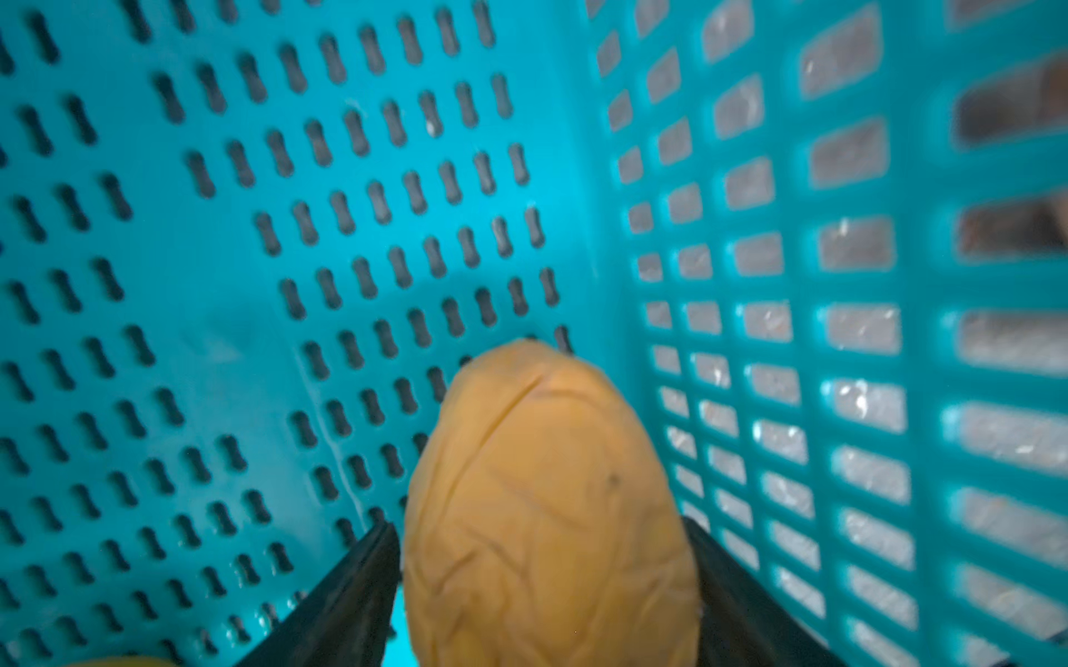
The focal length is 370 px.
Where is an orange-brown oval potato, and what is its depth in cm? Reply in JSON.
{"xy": [569, 545], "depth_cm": 6.1}
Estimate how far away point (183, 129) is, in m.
0.08
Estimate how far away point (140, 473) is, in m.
0.09
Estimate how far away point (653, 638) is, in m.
0.06
